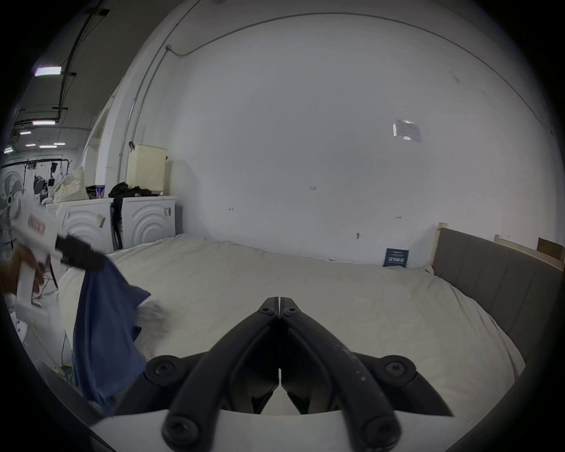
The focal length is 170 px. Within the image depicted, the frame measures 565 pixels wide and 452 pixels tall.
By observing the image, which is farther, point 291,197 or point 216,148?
point 216,148

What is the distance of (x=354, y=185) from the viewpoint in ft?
3.330

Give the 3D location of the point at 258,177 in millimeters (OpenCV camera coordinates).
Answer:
(-184, -367, 1218)

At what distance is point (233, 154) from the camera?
1.264 metres

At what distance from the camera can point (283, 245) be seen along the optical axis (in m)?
1.215

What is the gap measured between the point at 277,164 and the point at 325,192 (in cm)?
39.7

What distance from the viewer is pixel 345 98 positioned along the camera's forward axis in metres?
0.930

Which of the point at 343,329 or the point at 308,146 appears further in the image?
the point at 308,146

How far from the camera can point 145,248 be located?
0.851m

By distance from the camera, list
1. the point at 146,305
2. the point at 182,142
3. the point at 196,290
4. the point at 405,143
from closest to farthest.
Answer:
the point at 146,305 → the point at 196,290 → the point at 405,143 → the point at 182,142

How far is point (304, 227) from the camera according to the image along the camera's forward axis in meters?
1.153

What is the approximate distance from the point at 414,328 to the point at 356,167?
964 mm

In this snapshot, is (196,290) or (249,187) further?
(249,187)

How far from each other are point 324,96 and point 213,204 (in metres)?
1.268

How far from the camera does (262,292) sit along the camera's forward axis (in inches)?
23.90

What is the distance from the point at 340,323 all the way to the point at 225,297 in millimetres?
398

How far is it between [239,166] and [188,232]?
86.0 centimetres

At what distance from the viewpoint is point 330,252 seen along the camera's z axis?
43.82 inches

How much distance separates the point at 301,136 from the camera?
1079mm

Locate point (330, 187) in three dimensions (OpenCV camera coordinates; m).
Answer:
(0.316, -0.260, 1.067)

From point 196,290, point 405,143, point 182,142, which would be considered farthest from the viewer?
point 182,142

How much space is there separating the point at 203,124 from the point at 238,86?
1.666ft

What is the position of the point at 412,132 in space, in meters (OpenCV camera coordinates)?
(0.914, -0.665, 0.818)
